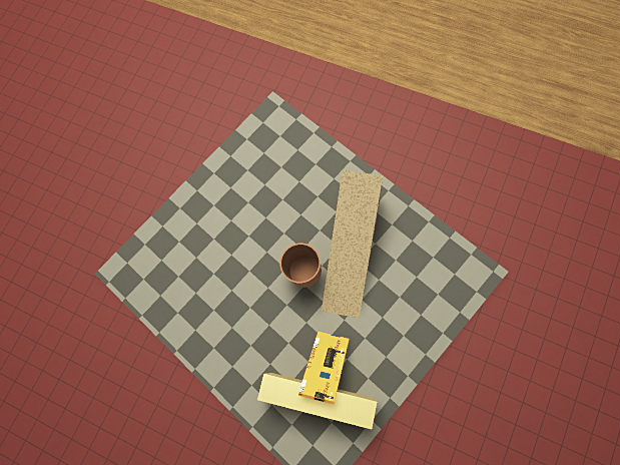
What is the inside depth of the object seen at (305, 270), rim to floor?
2.1 inches.
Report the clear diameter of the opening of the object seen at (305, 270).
1.9 inches.
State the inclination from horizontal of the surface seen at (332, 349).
39 deg.
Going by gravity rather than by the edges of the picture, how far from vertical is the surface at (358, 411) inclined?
90 deg.
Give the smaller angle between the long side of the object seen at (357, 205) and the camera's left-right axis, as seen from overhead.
79 deg.
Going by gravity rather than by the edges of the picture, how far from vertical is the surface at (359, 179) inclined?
65 deg.
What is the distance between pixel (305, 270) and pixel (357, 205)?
4.6 inches.
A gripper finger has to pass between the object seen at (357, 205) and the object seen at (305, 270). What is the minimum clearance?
0.3 inches.
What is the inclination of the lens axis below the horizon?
73 deg.
